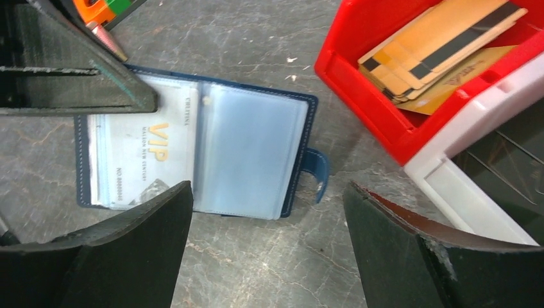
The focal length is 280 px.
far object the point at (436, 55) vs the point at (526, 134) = point at (436, 55)
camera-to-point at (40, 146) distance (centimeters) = 40.0
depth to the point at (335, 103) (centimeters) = 26.9
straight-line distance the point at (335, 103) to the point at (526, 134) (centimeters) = 14.3
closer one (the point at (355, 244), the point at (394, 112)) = point at (355, 244)
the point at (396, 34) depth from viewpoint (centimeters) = 25.3
